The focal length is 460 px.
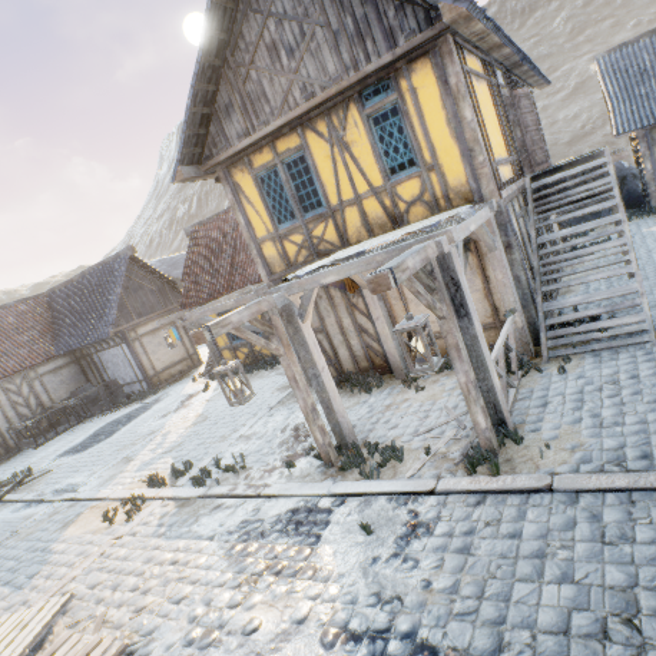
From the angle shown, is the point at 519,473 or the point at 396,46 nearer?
the point at 519,473

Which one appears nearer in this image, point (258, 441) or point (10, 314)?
point (258, 441)

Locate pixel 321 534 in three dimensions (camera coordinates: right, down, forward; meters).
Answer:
(-0.07, 2.69, 5.94)

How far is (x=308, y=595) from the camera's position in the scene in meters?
5.01

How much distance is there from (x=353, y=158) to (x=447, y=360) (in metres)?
4.63

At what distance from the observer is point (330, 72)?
28.5ft

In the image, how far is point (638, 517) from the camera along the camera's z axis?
13.7ft

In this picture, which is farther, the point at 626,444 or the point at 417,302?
the point at 417,302

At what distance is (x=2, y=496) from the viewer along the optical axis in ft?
43.7

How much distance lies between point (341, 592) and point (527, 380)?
478 cm

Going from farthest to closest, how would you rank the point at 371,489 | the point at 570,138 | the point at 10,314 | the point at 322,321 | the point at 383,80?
the point at 570,138 > the point at 10,314 > the point at 322,321 > the point at 383,80 > the point at 371,489

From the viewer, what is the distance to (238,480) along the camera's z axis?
851cm

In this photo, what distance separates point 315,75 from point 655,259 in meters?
9.35

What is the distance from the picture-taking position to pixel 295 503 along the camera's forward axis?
6939 mm

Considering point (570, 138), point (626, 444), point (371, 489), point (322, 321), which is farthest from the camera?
point (570, 138)

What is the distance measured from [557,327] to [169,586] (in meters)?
8.44

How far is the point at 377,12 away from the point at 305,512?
8264 mm

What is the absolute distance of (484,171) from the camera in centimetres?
822

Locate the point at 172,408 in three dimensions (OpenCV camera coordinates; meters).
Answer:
(-5.29, 2.78, 16.07)

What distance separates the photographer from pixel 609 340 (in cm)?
794

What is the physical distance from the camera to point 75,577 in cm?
748

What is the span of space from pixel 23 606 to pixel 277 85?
395 inches

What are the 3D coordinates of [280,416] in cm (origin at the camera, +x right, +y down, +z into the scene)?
(-112, 210, 1101)
